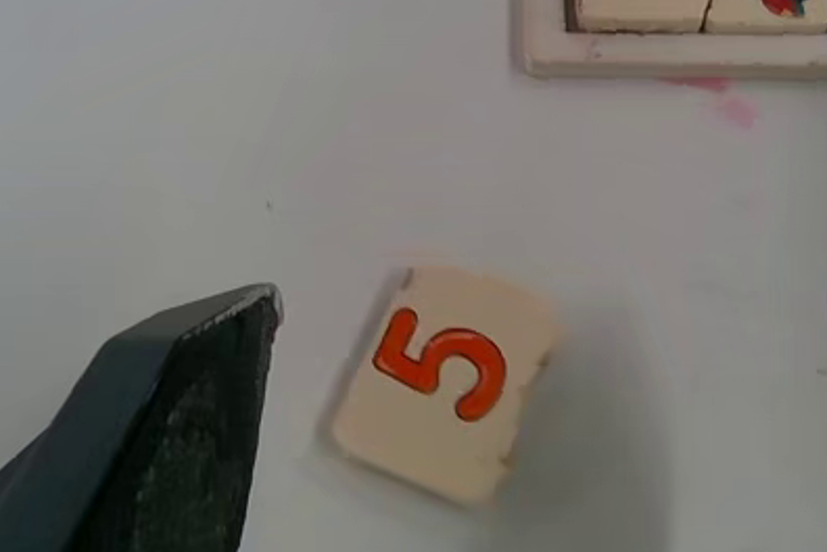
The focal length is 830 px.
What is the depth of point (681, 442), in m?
0.129
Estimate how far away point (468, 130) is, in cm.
16.1
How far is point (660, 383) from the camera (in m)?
0.135
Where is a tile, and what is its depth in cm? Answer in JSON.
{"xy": [443, 381], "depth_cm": 12.9}
